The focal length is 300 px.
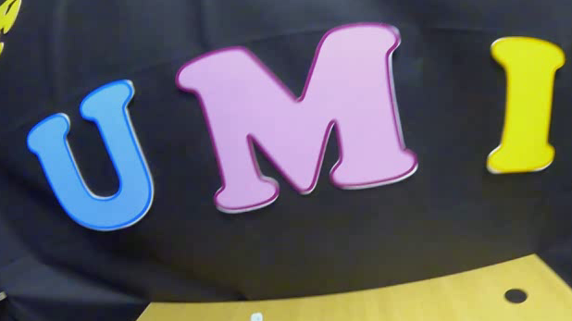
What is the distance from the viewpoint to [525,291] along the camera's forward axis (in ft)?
1.36

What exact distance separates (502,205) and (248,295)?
61.7cm

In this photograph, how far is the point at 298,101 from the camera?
447 millimetres

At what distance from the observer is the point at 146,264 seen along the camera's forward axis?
613 millimetres

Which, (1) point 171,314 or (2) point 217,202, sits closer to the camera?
(2) point 217,202

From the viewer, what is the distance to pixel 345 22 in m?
0.41

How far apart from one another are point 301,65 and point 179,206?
0.35 m

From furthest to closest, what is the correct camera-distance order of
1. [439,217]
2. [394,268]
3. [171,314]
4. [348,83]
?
1. [171,314]
2. [394,268]
3. [439,217]
4. [348,83]

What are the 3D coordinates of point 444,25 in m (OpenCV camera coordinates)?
(0.247, -0.268, 0.394)

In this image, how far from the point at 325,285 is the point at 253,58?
531 millimetres

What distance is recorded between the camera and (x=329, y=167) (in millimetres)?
479

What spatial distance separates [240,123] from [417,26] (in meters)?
0.34

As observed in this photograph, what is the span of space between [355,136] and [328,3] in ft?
0.82

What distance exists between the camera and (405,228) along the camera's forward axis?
0.51 metres

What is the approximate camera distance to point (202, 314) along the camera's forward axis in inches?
25.85

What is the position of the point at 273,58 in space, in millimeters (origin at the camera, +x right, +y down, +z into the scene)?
(-22, -178, 432)

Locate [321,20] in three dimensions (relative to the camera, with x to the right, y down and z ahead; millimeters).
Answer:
(47, -248, 411)

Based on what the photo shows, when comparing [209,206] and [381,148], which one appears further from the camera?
[209,206]

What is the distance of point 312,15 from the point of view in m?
0.41

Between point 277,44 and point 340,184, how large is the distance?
0.28 meters

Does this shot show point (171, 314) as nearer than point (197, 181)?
No

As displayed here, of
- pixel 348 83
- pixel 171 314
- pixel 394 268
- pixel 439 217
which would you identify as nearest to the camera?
pixel 348 83

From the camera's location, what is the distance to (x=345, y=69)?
0.43 metres
